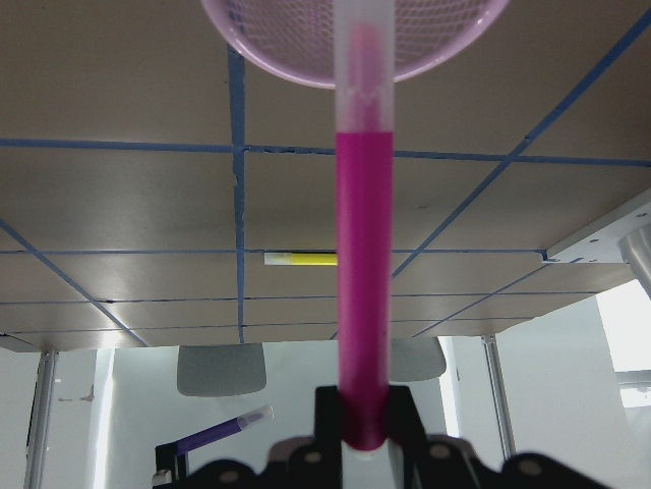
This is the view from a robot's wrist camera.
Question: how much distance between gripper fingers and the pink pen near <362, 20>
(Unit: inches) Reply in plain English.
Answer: From the end effector fingertips to the pink pen near <362, 20> it is 4.7 in.

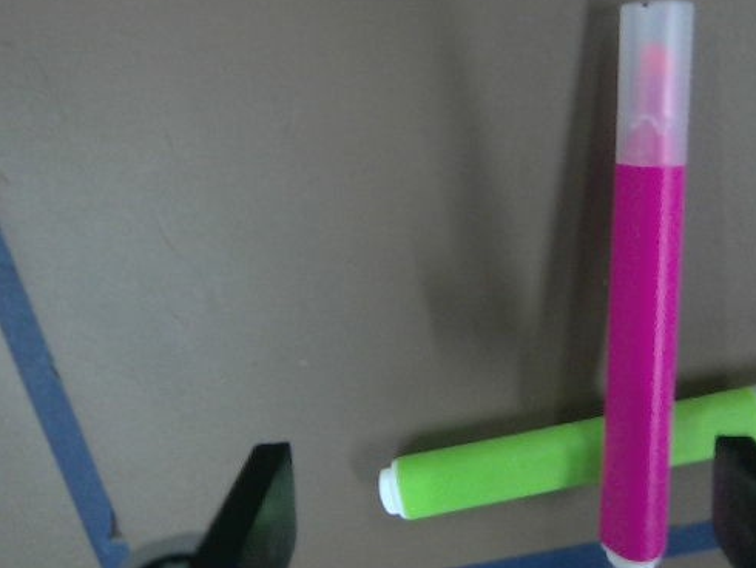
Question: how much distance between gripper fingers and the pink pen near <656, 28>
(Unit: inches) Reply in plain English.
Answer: From the end effector fingertips to the pink pen near <656, 28> it is 4.0 in.

